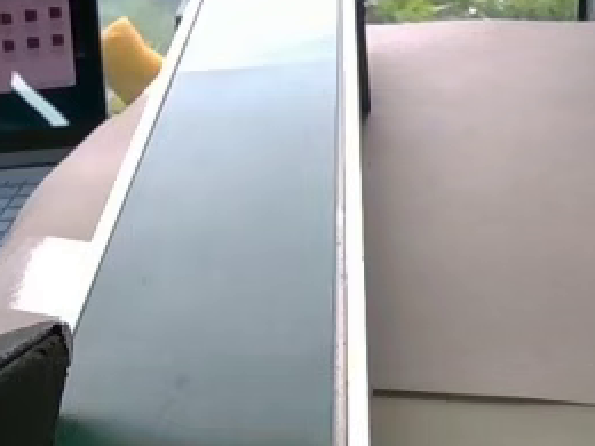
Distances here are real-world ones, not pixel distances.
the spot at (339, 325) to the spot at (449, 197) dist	21.5 centimetres
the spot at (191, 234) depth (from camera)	31.1 centimetres
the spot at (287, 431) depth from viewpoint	22.2 centimetres
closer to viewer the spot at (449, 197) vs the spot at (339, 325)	the spot at (339, 325)
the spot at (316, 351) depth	24.8 centimetres
